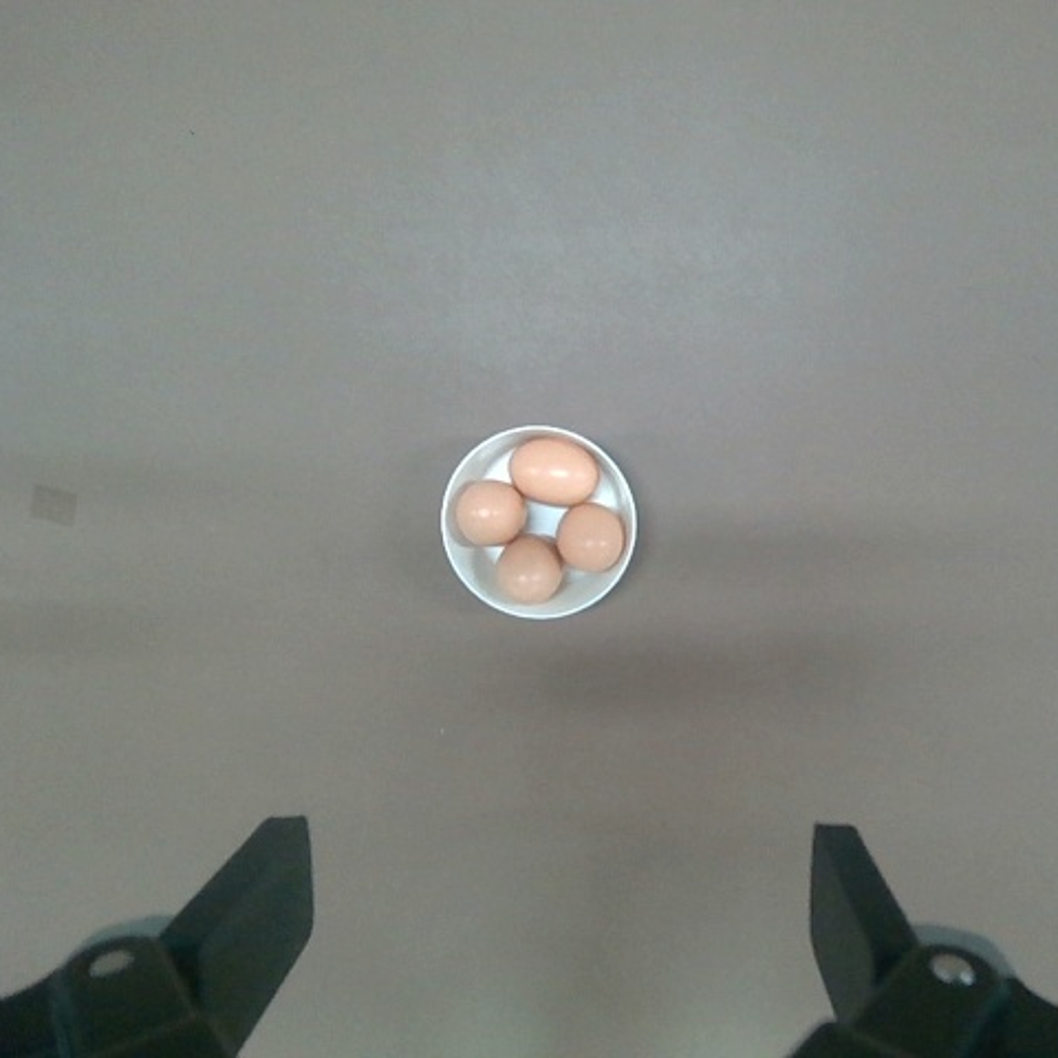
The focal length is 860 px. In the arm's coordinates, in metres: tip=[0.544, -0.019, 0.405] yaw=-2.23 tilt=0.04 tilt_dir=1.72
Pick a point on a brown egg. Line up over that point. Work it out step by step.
Brown egg: at (591, 530)
Where the gripper would land: (618, 544)
Offset right in the picture: about -0.016 m
Offset up in the picture: about 0.009 m
Picture right, in the arm's axes = (cos(yaw), sin(yaw)) = (cos(-2.23), sin(-2.23)) = (-0.612, -0.790)
Picture up, in the arm's axes = (-sin(yaw), cos(yaw)) = (0.790, -0.612)
Move = offset right * picture right + offset up * picture up = -0.016 * (-0.612, -0.790) + 0.009 * (0.790, -0.612) = (0.017, 0.007) m
Target = tip + move = (0.544, -0.019) + (0.017, 0.007) = (0.561, -0.012) m
Length of the move = sqrt(0.017^2 + 0.007^2) = 0.018 m
Lined up to begin with (within 0.02 m)? 0.018 < 0.02, so yes
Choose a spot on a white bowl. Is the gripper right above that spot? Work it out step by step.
White bowl: at (474, 563)
Where the gripper would land: (618, 544)
Offset right in the picture: about -0.091 m
Offset up in the picture: about -0.013 m
Picture right, in the arm's axes = (cos(yaw), sin(yaw)) = (cos(-2.23), sin(-2.23)) = (-0.612, -0.790)
Picture up, in the arm's axes = (-sin(yaw), cos(yaw)) = (0.790, -0.612)
Move = offset right * picture right + offset up * picture up = -0.091 * (-0.612, -0.790) + (-0.013) * (0.790, -0.612) = (0.045, 0.080) m
Target = tip + move = (0.544, -0.019) + (0.045, 0.080) = (0.589, 0.061) m
Length of the move = sqrt(0.045^2 + 0.080^2) = 0.092 m
Lined up (within 0.02 m)? 0.092 >= 0.02, so no
